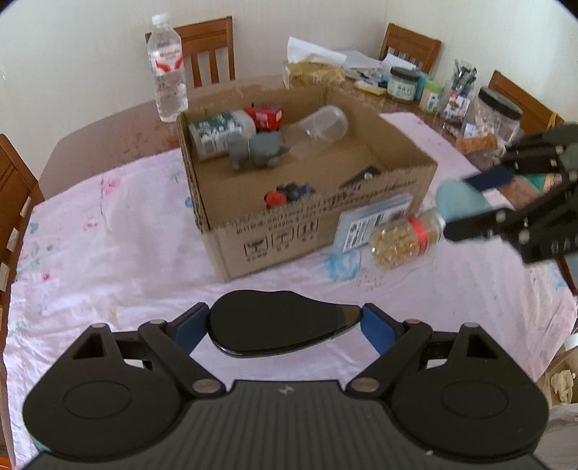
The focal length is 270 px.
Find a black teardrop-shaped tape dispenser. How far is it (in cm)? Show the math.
Location: (278, 324)
Edge pixels: (206, 323), (357, 323)
Apparent size = 357 - 206 = 151 px
Actual size ≈ 7.9 cm
Distance from the camera = focal length × actual size / apparent size = 270 × 7.9 / 151 = 14.1 cm
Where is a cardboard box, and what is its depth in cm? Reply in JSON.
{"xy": [318, 217], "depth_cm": 22.8}
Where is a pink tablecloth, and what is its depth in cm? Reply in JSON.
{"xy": [108, 253], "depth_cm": 25.9}
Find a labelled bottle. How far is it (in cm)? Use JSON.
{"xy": [217, 134], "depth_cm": 31.5}
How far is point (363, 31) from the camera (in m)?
1.134
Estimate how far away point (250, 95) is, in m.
0.353
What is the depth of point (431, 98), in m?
0.486
